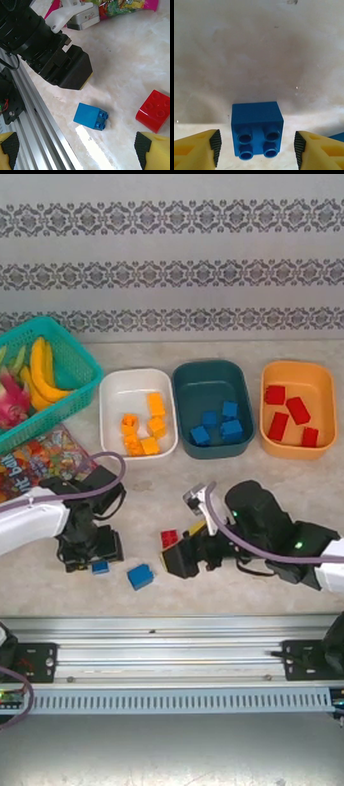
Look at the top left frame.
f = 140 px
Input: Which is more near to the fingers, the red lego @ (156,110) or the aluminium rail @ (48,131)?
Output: the red lego
